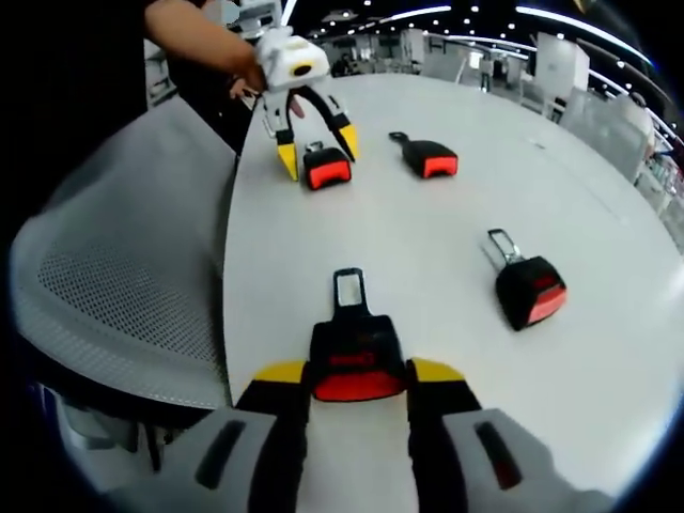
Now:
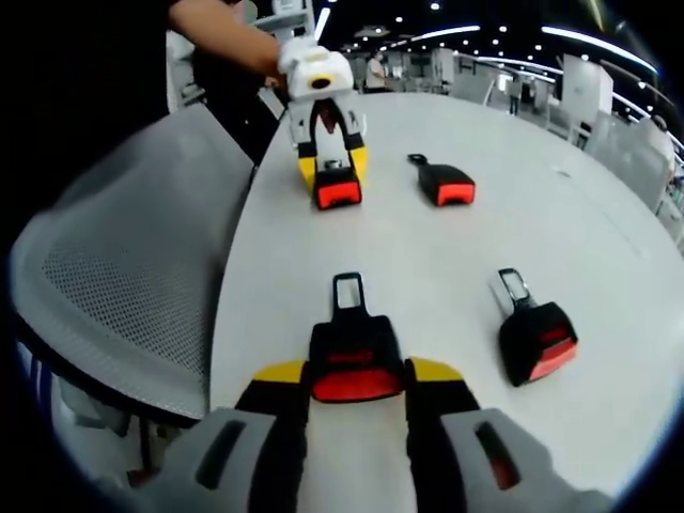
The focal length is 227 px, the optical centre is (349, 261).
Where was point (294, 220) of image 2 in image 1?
[286, 202]
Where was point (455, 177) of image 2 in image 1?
[438, 152]
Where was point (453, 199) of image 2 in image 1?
[438, 171]
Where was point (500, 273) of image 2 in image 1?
[490, 233]
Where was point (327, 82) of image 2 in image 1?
[308, 69]
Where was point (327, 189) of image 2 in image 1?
[317, 170]
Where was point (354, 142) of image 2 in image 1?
[339, 122]
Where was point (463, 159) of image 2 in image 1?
[441, 135]
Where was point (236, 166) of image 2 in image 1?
[218, 157]
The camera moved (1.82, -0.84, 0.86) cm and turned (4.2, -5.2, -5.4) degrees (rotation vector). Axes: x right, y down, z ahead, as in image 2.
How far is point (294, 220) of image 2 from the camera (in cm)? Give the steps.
In image 1: (286, 202)
Lens distortion: small
Without the rotation = (286, 202) rotated by (-4.2, 5.2, 5.4) degrees = (313, 216)
Shift in x = 313 − 294 = 19 px
Pixels from centre = 313 − 349 = -36 px
Depth = (focal length × move right − pixels from centre × move ahead) / shift = (227 × 1.82 − (-36) × 0.86) / 19 = (413.14 − (-30.96)) / 19 = 444.1 / 19 = 23.4 cm
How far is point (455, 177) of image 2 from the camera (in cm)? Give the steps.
In image 1: (438, 152)
Lens distortion: too large to triangulate
Depth ≈ 21.1 cm
